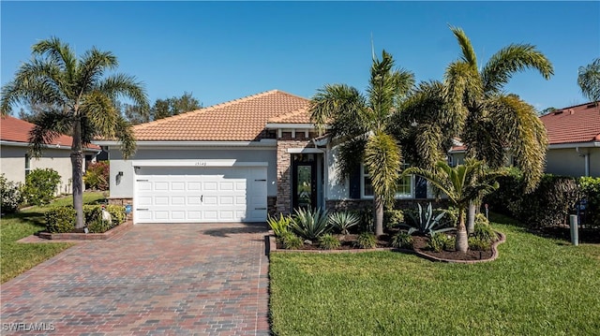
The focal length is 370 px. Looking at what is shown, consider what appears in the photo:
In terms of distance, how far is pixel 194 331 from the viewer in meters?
5.40

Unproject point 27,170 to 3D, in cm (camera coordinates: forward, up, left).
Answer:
(1898, -15, 1410)

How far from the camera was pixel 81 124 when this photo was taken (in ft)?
42.2

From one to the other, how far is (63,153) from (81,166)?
13160 mm

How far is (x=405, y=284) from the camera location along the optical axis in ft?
22.9

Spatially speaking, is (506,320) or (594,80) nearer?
(506,320)

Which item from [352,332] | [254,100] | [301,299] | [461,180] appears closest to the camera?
[352,332]

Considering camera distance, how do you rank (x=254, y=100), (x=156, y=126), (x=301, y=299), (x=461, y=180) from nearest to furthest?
(x=301, y=299) < (x=461, y=180) < (x=156, y=126) < (x=254, y=100)

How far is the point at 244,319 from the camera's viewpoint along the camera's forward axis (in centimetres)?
576

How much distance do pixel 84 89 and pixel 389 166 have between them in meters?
10.2

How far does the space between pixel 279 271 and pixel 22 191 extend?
50.9 ft

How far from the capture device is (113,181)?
14.4 meters

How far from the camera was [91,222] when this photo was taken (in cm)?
1252

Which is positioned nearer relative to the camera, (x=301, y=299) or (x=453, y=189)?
(x=301, y=299)

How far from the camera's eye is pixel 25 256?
9.44 meters

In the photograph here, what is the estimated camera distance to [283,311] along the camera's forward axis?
5844 millimetres

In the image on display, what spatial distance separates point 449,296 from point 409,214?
18.4 ft

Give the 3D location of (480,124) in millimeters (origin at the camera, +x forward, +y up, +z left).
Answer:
(10156, 1194, -4998)

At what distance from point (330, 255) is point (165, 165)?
833 centimetres

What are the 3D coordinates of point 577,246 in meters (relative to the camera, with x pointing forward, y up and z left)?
(9.73, -2.09, -7.35)

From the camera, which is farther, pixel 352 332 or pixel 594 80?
pixel 594 80

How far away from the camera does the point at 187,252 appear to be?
1002 centimetres

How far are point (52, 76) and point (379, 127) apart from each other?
406 inches
